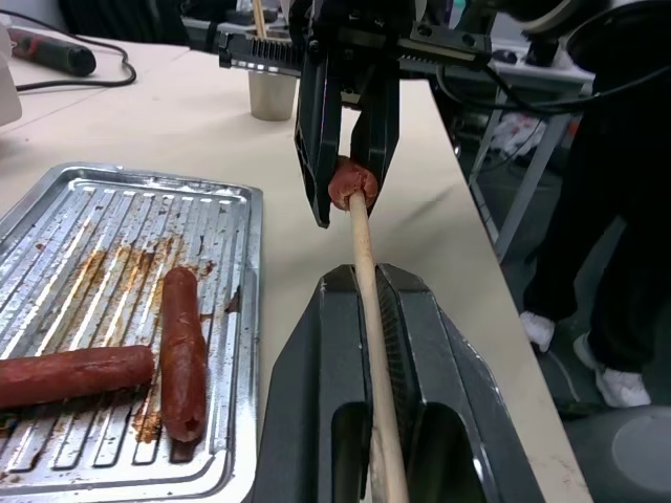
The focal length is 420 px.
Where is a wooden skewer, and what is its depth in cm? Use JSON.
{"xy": [366, 263], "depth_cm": 9.9}
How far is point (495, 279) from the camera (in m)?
0.26
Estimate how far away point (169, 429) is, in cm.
14.2
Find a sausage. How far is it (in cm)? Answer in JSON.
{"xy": [351, 181], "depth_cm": 14.3}
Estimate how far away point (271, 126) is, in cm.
44.0
